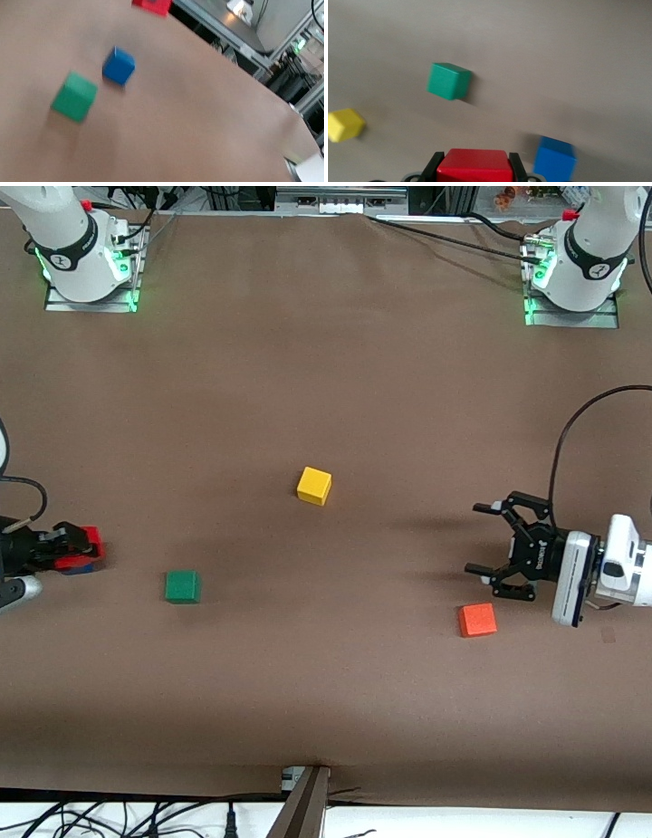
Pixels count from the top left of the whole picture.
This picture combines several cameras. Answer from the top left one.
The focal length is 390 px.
Input: What would you say the width of the blue cube at (119, 66) is? A rough figure will do.
Output: approximately 6 cm
Input: Not the pixel distance, the real one: how far is the red block at (163, 3) from the blue cube at (119, 66)? A rough figure will do.
Output: approximately 15 cm
